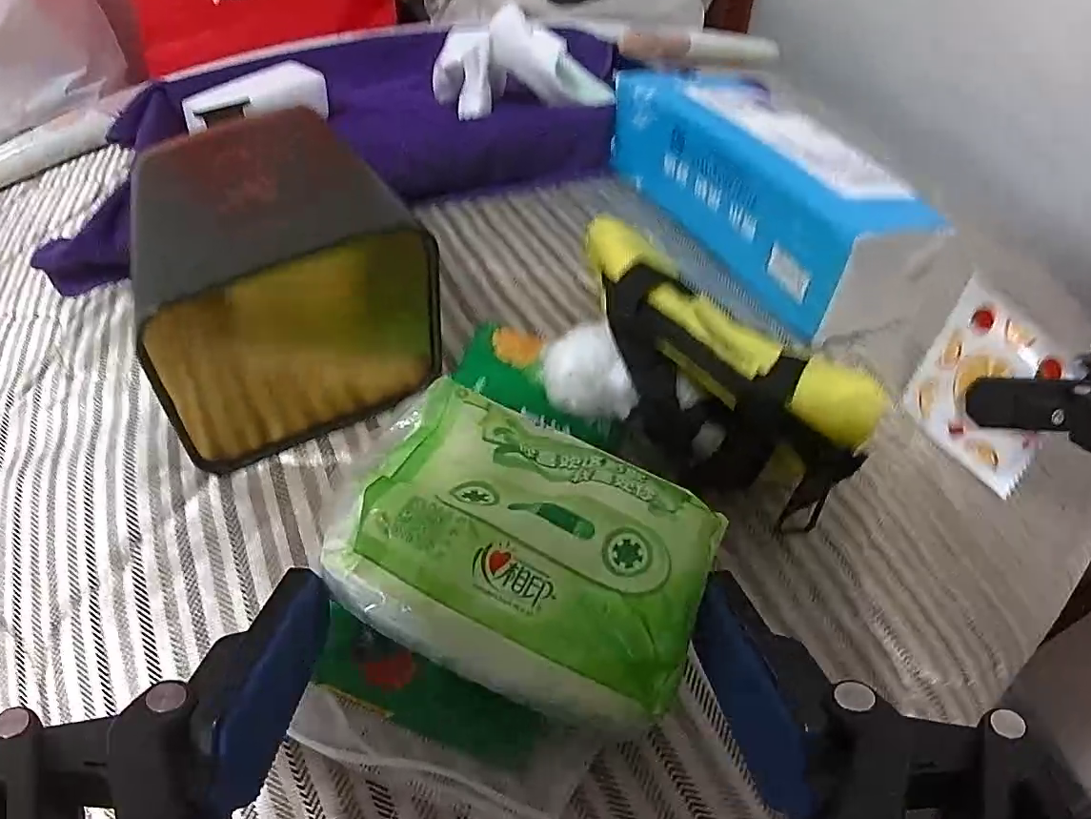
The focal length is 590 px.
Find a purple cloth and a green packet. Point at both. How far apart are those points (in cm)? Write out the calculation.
Purple cloth: at (425, 130), depth ≈ 23.7 cm
Green packet: at (505, 547), depth ≈ 10.3 cm
Gap in the image plane ≈ 15.8 cm
Depth gap = 23.7 - 10.3 = 13.4 cm
Straight-line distance = √(gap in the image plane² + depth gap²) = √(15.8² + 13.4²) = 20.7 cm
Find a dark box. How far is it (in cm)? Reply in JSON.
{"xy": [282, 276], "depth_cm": 12.7}
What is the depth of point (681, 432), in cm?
15.9
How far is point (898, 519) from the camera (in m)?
0.165
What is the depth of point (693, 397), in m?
0.158
